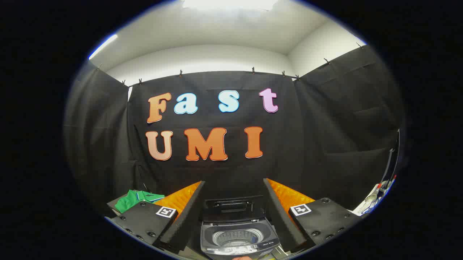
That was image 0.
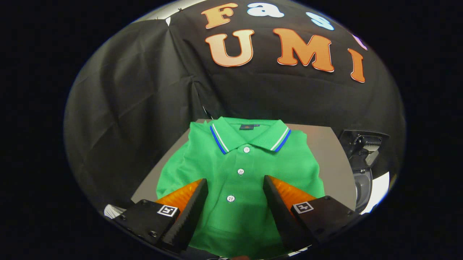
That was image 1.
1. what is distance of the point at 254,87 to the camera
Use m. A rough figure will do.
I'd estimate 0.73 metres.
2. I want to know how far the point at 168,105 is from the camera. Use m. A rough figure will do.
Its depth is about 0.63 metres.
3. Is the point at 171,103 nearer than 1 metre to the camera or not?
yes
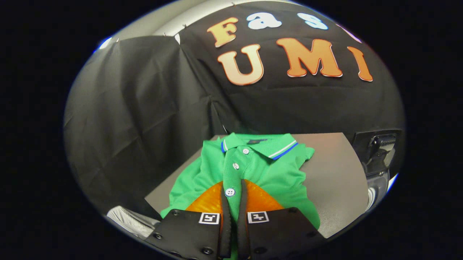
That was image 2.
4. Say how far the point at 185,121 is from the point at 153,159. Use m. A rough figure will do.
Best guess: 0.35 metres.
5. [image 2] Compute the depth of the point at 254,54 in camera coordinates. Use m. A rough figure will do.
Maybe 0.59 metres.
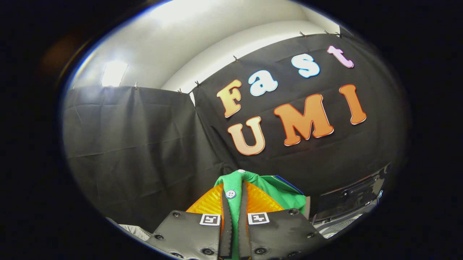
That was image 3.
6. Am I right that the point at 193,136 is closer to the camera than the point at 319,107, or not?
no
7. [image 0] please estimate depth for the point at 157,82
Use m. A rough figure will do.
Maybe 1.02 metres.
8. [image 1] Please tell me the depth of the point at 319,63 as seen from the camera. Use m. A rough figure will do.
About 0.44 metres.
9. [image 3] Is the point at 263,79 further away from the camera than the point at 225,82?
no
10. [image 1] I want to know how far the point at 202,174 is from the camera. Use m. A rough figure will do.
It's 0.15 metres away.
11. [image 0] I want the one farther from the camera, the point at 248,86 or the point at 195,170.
Probably the point at 248,86.
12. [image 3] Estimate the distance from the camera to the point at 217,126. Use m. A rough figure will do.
It's about 1.13 metres away.
